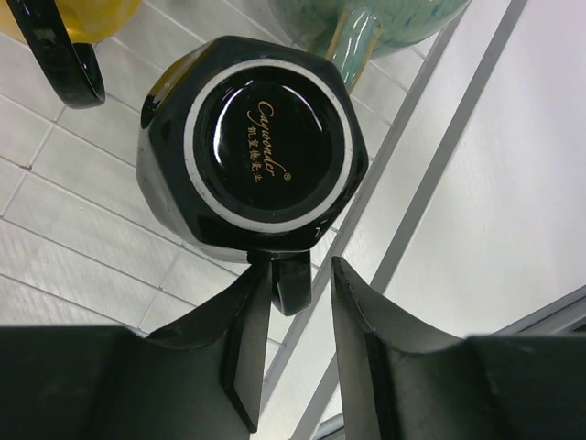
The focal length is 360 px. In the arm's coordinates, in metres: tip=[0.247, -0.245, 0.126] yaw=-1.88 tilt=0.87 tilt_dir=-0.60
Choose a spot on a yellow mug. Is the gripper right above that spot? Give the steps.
Yellow mug: at (59, 29)
Where the gripper would land: (300, 266)
Error right in the picture ≈ -0.085 m
Error up in the picture ≈ 0.086 m
Picture right, in the arm's axes = (cos(yaw), sin(yaw)) = (cos(-1.88), sin(-1.88)) = (-0.304, -0.953)
Picture up, in the arm's axes = (-sin(yaw), cos(yaw)) = (0.953, -0.304)
Move = error right × picture right + error up × picture up = -0.085 × (-0.304, -0.953) + 0.086 × (0.953, -0.304) = (0.108, 0.055) m
New position = tip + move = (0.247, -0.245) + (0.108, 0.055) = (0.355, -0.190) m
Length of the move = √(0.108² + 0.055²) = 0.121 m
Lined up (within 0.02 m)? 0.121 ≥ 0.02, so no
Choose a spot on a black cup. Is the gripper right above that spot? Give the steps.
Black cup: at (253, 159)
Where the gripper would land: (300, 266)
Error right in the picture ≈ -0.026 m
Error up in the picture ≈ 0.039 m
Picture right, in the arm's axes = (cos(yaw), sin(yaw)) = (cos(-1.88), sin(-1.88)) = (-0.304, -0.953)
Picture up, in the arm's axes = (-sin(yaw), cos(yaw)) = (0.953, -0.304)
Move = error right × picture right + error up × picture up = -0.026 × (-0.304, -0.953) + 0.039 × (0.953, -0.304) = (0.045, 0.013) m
New position = tip + move = (0.247, -0.245) + (0.045, 0.013) = (0.292, -0.232) m
Length of the move = √(0.045² + 0.013²) = 0.047 m
Lined up (within 0.02 m)? 0.047 ≥ 0.02, so no
